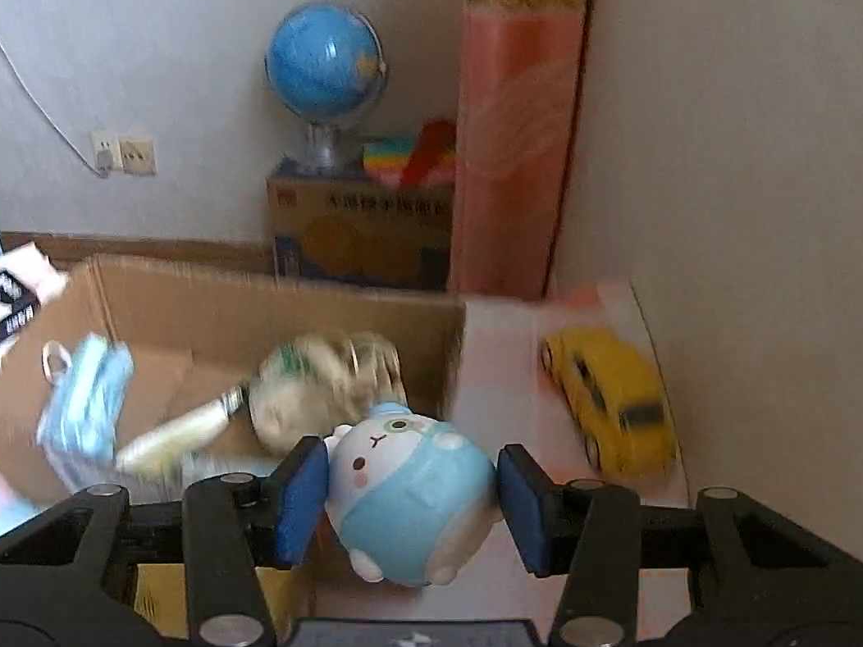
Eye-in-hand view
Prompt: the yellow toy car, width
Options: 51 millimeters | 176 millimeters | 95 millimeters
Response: 51 millimeters

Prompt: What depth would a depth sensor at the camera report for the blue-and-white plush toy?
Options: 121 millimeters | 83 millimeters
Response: 121 millimeters

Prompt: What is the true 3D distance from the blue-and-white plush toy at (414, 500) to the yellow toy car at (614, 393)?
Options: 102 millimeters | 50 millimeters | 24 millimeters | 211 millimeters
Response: 211 millimeters

